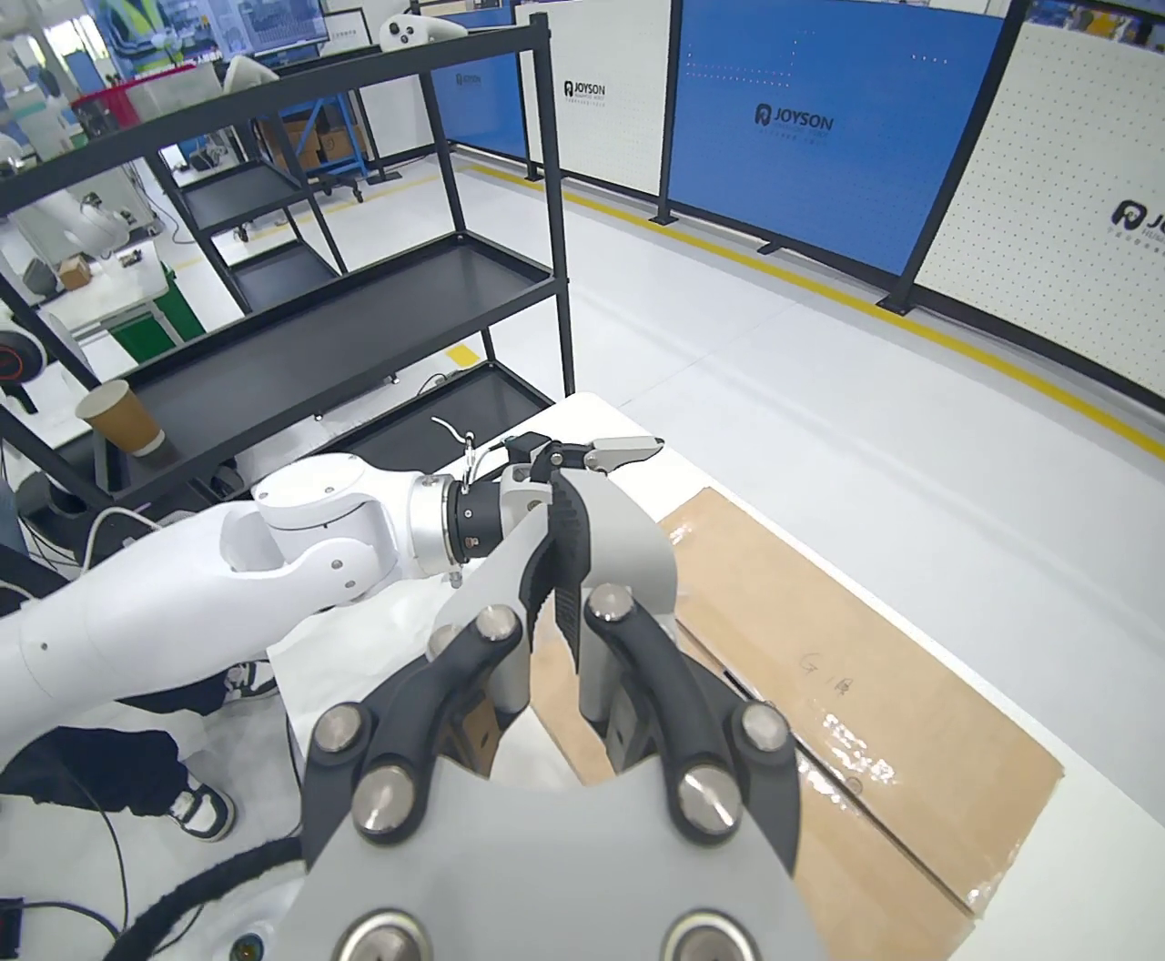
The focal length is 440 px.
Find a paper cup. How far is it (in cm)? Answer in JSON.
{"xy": [118, 419], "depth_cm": 54.0}
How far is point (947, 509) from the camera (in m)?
1.302
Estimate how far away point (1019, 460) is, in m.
1.386
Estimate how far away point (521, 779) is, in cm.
40.5
